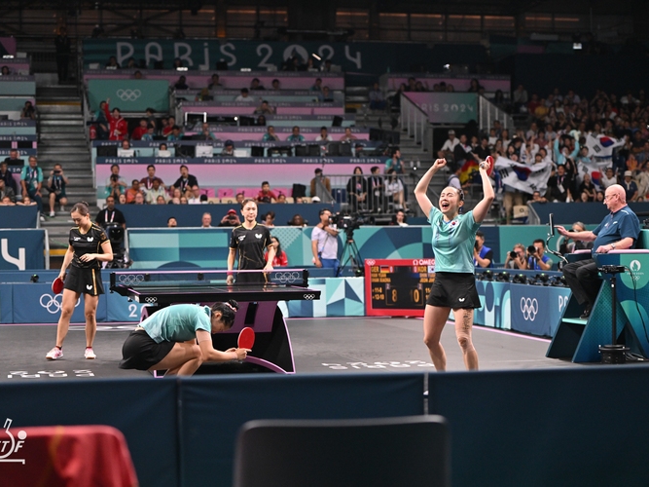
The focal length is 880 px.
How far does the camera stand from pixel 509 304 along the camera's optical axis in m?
14.6

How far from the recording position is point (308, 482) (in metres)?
3.13

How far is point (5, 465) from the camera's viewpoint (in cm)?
348

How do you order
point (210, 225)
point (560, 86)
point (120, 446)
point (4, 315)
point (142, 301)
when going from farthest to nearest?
1. point (560, 86)
2. point (210, 225)
3. point (4, 315)
4. point (142, 301)
5. point (120, 446)

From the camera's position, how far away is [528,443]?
4.79 metres

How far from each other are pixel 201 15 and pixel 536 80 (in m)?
13.6

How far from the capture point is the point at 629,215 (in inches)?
392

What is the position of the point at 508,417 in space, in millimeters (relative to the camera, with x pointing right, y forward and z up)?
(985, 4742, -930)

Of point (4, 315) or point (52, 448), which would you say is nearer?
point (52, 448)

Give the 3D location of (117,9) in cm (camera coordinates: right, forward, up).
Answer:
(-813, 3451, 918)

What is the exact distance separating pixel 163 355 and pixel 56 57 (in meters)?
24.1

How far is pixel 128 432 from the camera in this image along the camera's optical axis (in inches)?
175

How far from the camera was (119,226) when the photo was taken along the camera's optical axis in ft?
59.3

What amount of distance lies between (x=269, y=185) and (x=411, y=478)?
18.6m

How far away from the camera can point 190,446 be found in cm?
454

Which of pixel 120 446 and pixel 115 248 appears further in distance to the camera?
pixel 115 248

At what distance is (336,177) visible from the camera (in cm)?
2151

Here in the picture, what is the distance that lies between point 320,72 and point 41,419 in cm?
2526

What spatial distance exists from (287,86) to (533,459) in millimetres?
24435

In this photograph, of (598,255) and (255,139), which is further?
(255,139)

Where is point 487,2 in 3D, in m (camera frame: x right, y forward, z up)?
(6.98, 37.83, 10.29)

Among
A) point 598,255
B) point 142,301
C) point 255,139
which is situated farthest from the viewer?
point 255,139

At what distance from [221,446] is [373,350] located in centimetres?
763
